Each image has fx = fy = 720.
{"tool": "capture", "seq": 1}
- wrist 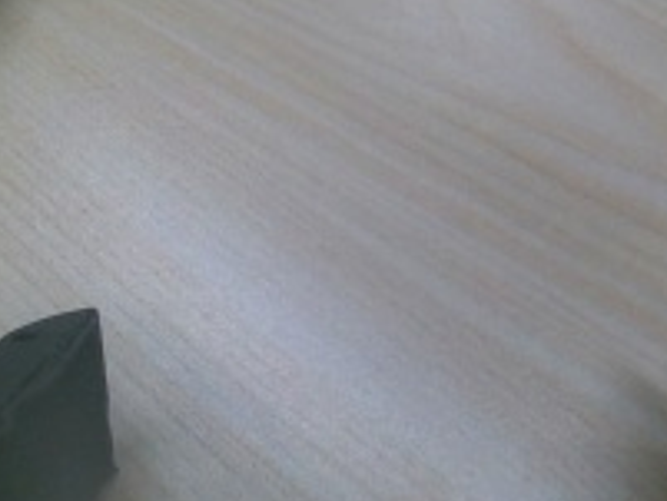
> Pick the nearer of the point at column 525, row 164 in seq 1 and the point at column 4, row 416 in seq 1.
The point at column 4, row 416 in seq 1
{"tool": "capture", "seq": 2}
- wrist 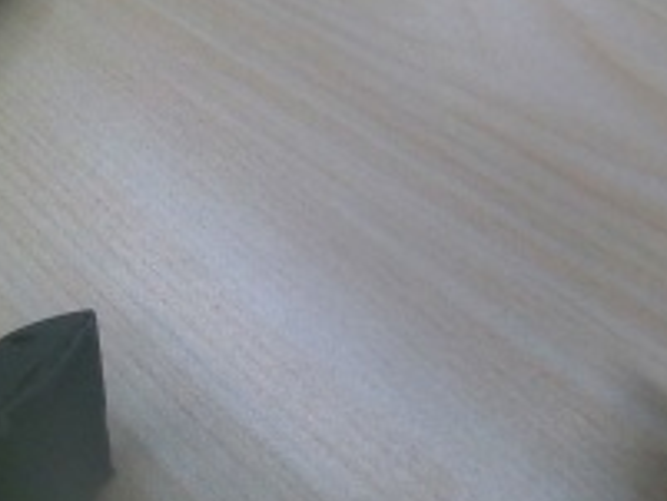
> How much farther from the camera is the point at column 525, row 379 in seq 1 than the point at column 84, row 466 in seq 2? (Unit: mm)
20mm
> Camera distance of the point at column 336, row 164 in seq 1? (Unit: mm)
128mm
